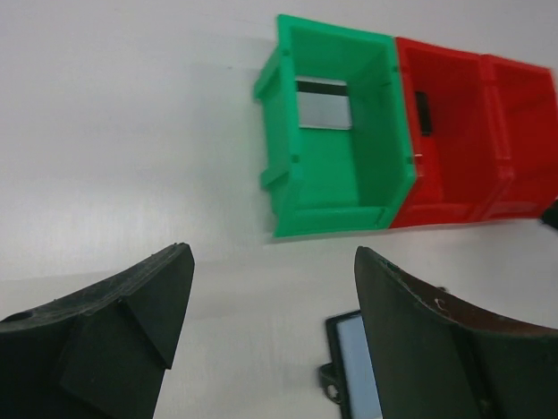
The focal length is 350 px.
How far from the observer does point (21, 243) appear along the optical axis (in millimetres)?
265

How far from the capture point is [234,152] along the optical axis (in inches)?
13.05

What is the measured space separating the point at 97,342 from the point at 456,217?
0.360 meters

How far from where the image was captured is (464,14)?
1.541 ft

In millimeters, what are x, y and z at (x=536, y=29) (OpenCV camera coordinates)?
(389, -272, 520)

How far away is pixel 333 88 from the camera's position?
370mm

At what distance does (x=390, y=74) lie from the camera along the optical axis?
12.61 inches

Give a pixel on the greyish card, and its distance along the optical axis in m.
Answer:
[324, 106], 0.363 m

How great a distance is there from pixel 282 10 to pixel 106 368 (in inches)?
15.37

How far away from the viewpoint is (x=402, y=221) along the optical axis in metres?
0.333

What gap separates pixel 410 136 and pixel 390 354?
25.1 cm

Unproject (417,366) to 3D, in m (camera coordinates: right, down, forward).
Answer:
(0.030, 0.034, 0.076)

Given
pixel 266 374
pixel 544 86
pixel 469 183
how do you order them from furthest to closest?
pixel 544 86
pixel 469 183
pixel 266 374

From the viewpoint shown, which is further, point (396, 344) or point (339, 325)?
point (339, 325)

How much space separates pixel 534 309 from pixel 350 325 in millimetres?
262

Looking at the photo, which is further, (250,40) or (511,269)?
(511,269)

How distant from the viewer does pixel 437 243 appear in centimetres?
39.1

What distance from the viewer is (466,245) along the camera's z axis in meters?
0.404
